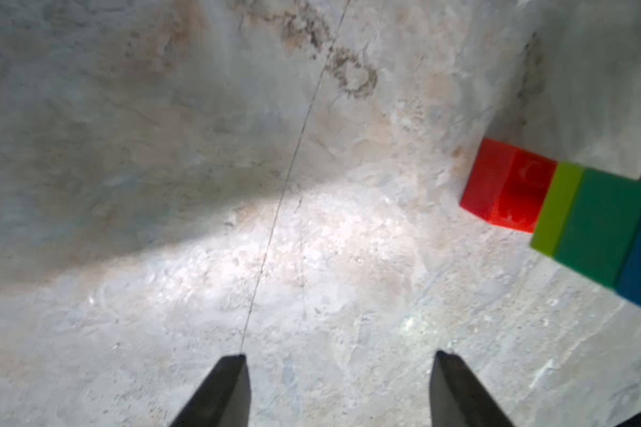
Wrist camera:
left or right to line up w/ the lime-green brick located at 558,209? Right
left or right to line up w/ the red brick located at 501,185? Right
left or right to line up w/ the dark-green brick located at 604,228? Right
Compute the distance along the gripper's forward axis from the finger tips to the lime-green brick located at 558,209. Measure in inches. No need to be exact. 2 inches
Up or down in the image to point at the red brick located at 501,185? Up
